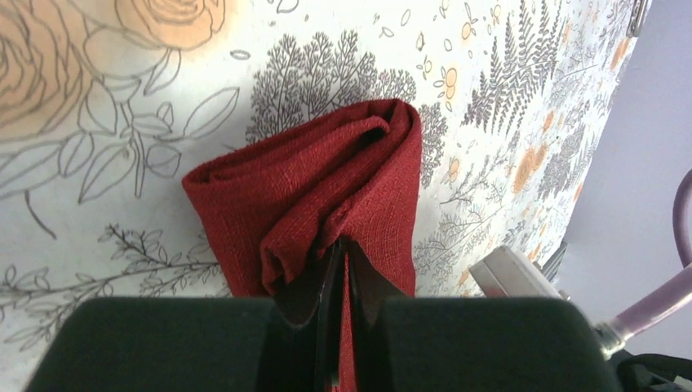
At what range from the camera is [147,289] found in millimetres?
103

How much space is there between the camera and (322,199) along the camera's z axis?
0.110m

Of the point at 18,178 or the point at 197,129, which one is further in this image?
the point at 197,129

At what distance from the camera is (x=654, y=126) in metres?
0.589

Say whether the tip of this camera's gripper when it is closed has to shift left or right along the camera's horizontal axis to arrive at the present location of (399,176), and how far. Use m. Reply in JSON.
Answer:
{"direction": "right", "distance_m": 0.021}

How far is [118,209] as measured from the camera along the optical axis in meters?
0.090

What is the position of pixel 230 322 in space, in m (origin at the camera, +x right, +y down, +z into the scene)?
(-0.012, 0.012, 0.035)

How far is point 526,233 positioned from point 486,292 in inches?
12.14

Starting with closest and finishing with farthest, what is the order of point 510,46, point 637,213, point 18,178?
point 18,178
point 510,46
point 637,213

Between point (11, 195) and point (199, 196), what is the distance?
0.123 ft

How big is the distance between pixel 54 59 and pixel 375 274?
0.090m

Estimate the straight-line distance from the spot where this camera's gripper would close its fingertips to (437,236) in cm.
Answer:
11.3

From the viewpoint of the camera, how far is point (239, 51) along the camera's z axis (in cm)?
9.9

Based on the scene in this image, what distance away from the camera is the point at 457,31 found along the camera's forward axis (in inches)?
6.87

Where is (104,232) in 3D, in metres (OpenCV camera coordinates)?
(-0.063, 0.008, 0.090)

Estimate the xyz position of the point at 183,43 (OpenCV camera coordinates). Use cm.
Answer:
(-4.2, -3.9, 8.8)

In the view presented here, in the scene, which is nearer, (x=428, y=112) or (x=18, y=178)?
(x=18, y=178)

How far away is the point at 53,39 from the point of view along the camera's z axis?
0.232 ft

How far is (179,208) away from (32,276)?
3.6 centimetres

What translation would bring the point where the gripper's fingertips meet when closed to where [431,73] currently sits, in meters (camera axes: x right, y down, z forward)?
(0.043, -0.080, 0.021)

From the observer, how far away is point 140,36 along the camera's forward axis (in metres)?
0.081

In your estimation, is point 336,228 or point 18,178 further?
point 336,228

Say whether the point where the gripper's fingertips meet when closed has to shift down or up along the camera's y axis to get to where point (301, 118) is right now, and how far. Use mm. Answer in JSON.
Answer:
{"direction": "up", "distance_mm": 47}

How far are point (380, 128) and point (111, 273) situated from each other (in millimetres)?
94

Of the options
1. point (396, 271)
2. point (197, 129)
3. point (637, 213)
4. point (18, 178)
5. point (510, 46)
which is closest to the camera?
point (18, 178)

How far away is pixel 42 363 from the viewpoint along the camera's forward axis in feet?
0.102

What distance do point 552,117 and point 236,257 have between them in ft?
1.164
